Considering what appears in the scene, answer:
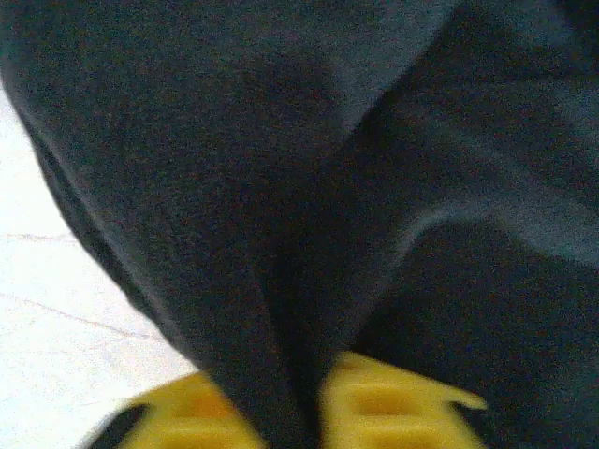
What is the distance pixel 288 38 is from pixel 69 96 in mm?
57

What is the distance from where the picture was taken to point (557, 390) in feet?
0.393

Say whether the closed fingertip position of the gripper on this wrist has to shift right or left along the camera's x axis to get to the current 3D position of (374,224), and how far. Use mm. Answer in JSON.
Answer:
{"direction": "right", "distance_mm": 22}

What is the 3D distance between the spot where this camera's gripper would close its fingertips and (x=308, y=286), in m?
0.020

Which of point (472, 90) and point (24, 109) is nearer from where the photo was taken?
point (24, 109)

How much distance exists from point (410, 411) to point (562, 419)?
8.9cm

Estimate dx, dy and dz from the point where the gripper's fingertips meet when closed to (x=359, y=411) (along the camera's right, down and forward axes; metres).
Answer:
(0.011, -0.001, -0.026)

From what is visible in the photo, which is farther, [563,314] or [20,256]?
[563,314]

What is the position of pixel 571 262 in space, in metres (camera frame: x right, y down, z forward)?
(0.090, 0.012, 0.119)

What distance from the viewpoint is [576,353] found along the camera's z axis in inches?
4.74

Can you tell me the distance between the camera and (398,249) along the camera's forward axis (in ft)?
0.348

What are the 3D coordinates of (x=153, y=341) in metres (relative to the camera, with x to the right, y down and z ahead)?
(-0.041, 0.034, 0.107)

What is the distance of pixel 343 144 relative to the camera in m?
0.107

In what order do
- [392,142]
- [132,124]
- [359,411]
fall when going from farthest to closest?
[392,142]
[132,124]
[359,411]

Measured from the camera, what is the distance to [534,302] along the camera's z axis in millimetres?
119

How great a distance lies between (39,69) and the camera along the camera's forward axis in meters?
0.088

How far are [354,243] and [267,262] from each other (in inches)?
0.99

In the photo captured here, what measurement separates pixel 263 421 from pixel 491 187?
0.095m

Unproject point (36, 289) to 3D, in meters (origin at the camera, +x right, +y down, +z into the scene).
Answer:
(-0.072, 0.018, 0.101)

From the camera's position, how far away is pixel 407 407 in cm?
6.8

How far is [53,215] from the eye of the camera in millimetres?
101

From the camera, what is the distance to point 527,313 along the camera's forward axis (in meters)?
0.119

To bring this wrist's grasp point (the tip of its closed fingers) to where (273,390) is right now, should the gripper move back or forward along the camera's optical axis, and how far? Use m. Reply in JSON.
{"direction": "back", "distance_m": 0.023}

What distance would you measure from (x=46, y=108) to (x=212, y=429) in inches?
3.27

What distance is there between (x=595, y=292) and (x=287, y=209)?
0.106 m

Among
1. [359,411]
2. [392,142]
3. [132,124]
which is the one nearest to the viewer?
[359,411]

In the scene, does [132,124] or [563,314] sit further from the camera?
[563,314]
